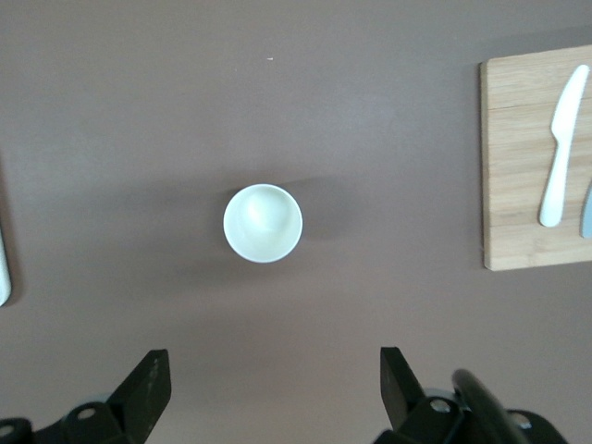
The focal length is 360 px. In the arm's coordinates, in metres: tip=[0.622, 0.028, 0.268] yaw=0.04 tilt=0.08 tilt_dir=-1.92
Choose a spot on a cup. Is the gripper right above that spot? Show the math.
Cup: at (270, 207)
Going straight down, the gripper lands at: (290, 249)
Error right in the image: about -0.021 m
Error up in the image: about 0.038 m
Image right, in the arm's axes = (cos(yaw), sin(yaw)) = (cos(0.04), sin(0.04)) = (0.999, 0.040)
Image up, in the arm's axes = (-sin(yaw), cos(yaw)) = (-0.040, 0.999)
Move = error right * image right + error up * image up = -0.021 * (0.999, 0.040) + 0.038 * (-0.040, 0.999) = (-0.022, 0.037) m
Goal = tip + move = (0.622, 0.028) + (-0.022, 0.037) = (0.600, 0.065) m
Distance to move = sqrt((-0.022)^2 + 0.037^2) = 0.043 m
Lined up (within 0.02 m)? 0.043 >= 0.02, so no
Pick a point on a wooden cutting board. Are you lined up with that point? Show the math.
Wooden cutting board: at (521, 85)
Going straight down, the gripper lands at: (290, 249)
Error right in the image: about 0.246 m
Error up in the image: about 0.160 m
Image right, in the arm's axes = (cos(yaw), sin(yaw)) = (cos(0.04), sin(0.04)) = (0.999, 0.040)
Image up, in the arm's axes = (-sin(yaw), cos(yaw)) = (-0.040, 0.999)
Move = error right * image right + error up * image up = 0.246 * (0.999, 0.040) + 0.160 * (-0.040, 0.999) = (0.239, 0.170) m
Goal = tip + move = (0.622, 0.028) + (0.239, 0.170) = (0.861, 0.198) m
Distance to move = sqrt(0.239^2 + 0.170^2) = 0.293 m
Lined up (within 0.02 m)? 0.293 >= 0.02, so no
